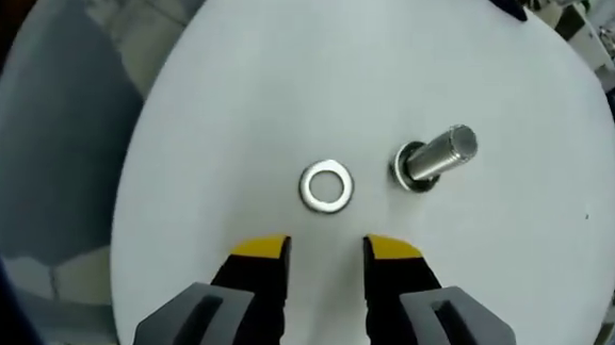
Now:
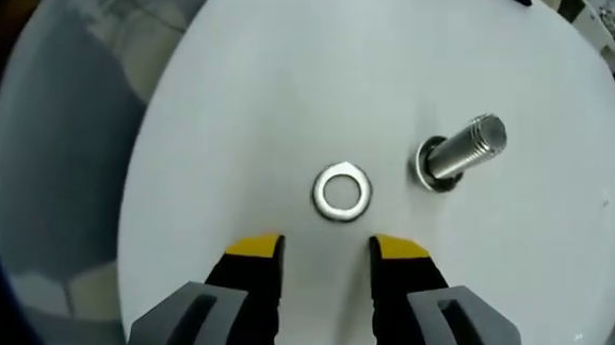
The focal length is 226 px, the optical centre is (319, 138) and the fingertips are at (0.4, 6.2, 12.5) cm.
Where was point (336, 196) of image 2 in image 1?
[321, 190]
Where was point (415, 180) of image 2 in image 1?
[394, 180]
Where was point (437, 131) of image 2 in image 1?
[417, 136]
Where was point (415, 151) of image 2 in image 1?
[395, 154]
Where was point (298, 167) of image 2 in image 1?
[287, 162]
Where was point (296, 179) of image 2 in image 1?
[284, 174]
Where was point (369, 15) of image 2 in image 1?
[365, 21]
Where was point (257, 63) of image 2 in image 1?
[255, 62]
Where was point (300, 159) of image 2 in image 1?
[288, 154]
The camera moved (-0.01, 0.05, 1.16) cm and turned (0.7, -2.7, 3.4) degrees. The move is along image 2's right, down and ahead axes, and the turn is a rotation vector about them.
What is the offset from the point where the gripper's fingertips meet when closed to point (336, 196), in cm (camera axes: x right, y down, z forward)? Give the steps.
Match in image 1: (321, 190)
Lens distortion: small
Corrected for the turn = (321, 190) rotated by (-0.7, 2.7, -3.4) degrees = (335, 192)
Disparity in y = 192 − 196 = -4 px, too small to triangulate
Depth by eye ≈ 13.1 cm
Right of the camera = (x − centre x) × depth / focal length = (336 − 319) × 13.1 / 226 = 1.0 cm
Down from the camera = (y − centre y) × depth / focal length = (196 − 138) × 13.1 / 226 = 3.4 cm
From the fingertips = (right, down, depth) − fingertips = (1.0, 3.4, 13.1) − (0.4, 6.2, 12.5) = (0.6, -2.8, 0.6) cm
Would the fingertips close on that exact spot? no
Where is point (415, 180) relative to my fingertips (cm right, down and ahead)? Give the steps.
Match in image 1: (394, 180)
Lens distortion: small
Corrected for the turn = (394, 180) rotated by (-0.7, 2.7, -3.4) degrees = (409, 179)
Disparity in x = 409 − 415 = -6 px, too small to triangulate
Depth by eye ≈ 13.2 cm
Right of the camera ≈ 6.1 cm
Down from the camera ≈ 2.7 cm
From the fingertips = (right, down, depth) − fingertips = (6.1, 2.7, 13.2) − (0.4, 6.2, 12.5) = (5.7, -3.5, 0.7) cm
Would the fingertips close on that exact spot? no
